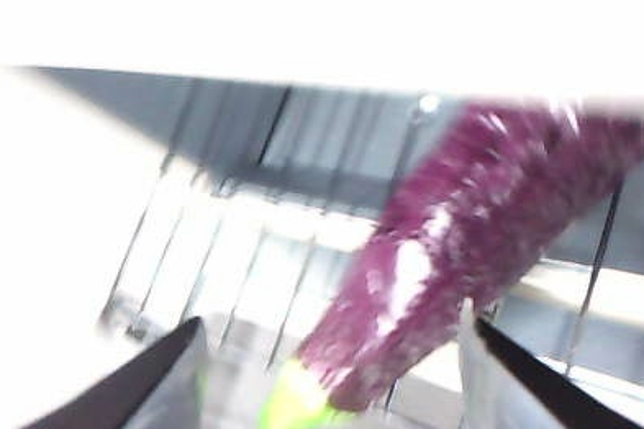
(1) Which way should the end effector shift to line up with the eggplant, left or right? Reply in plain English.
Solution: Right, judging by the image.
(2) Camera-to-eggplant range? Reply in plain English.
Solution: The eggplant sits about 176 mm away.
